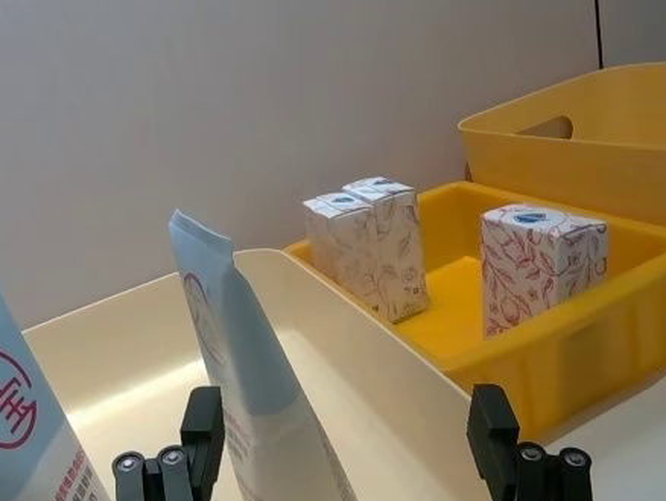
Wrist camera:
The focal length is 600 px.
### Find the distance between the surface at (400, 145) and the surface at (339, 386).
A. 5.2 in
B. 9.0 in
B.

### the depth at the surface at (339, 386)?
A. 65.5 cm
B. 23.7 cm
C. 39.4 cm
C.

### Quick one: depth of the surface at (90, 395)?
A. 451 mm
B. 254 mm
A.

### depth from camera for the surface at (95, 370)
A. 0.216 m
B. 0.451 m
B.

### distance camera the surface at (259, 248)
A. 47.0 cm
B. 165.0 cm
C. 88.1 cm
A.

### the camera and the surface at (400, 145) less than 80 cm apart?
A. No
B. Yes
B.

